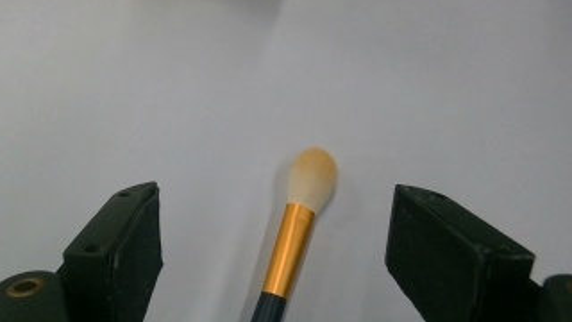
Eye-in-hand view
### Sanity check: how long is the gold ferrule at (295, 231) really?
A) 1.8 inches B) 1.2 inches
A) 1.8 inches

